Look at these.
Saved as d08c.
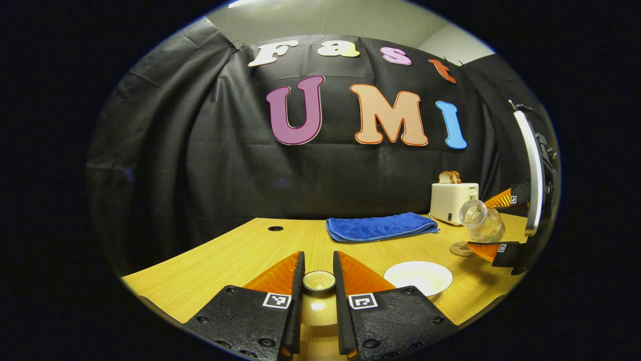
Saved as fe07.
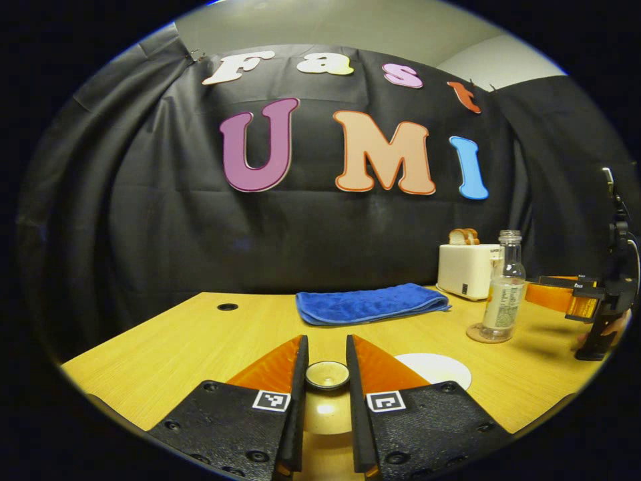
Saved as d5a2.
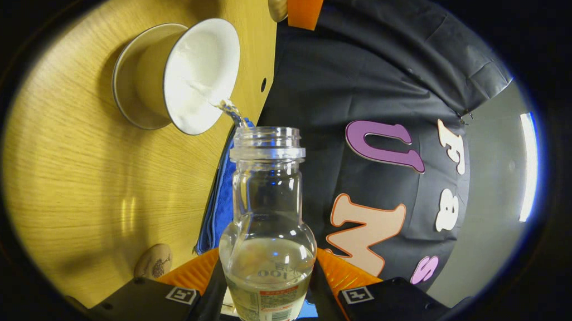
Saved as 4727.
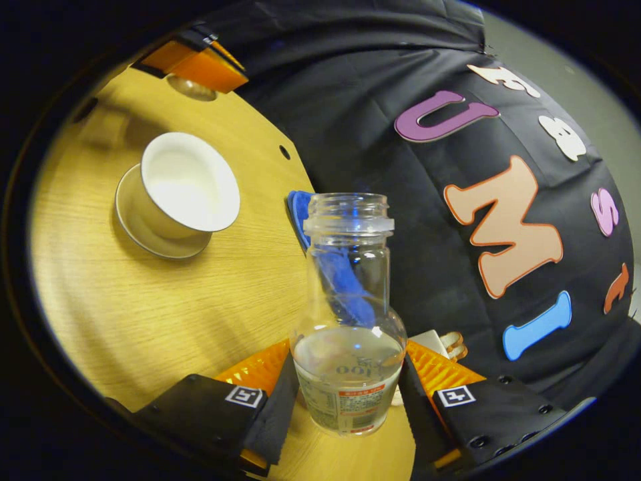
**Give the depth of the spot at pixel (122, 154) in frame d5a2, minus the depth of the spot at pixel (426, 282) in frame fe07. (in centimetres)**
-54.2

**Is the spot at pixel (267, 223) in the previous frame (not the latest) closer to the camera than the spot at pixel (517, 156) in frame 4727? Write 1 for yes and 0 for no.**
1

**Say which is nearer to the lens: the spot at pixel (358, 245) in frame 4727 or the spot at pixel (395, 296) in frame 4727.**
spot at pixel (358, 245) in frame 4727

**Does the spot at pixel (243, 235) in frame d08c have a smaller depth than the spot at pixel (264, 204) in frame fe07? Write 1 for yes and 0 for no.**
1

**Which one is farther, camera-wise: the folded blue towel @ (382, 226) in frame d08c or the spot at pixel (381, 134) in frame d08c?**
spot at pixel (381, 134) in frame d08c

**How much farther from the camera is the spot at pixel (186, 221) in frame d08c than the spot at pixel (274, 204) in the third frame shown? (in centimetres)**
39.4

